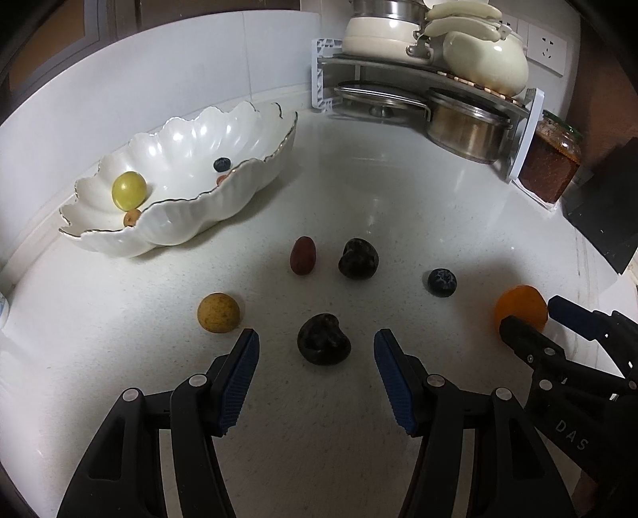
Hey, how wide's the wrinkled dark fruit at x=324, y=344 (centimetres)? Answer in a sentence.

The estimated width of the wrinkled dark fruit at x=324, y=344 is 2.5 centimetres.

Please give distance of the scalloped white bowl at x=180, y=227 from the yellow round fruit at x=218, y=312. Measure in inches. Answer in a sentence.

Between the scalloped white bowl at x=180, y=227 and the yellow round fruit at x=218, y=312, the distance is 2.7 inches.

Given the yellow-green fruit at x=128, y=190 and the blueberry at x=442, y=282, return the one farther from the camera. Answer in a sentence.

Out of the yellow-green fruit at x=128, y=190 and the blueberry at x=442, y=282, the one further from the camera is the yellow-green fruit.

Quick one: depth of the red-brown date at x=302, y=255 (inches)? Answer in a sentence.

The red-brown date at x=302, y=255 is at a depth of 6.7 inches.

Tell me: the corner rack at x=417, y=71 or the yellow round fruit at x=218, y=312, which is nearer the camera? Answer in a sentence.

The nearer to the camera, of the corner rack at x=417, y=71 and the yellow round fruit at x=218, y=312, is the yellow round fruit.

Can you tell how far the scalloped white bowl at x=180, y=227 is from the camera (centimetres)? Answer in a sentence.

The distance from the camera to the scalloped white bowl at x=180, y=227 is 15.3 centimetres.

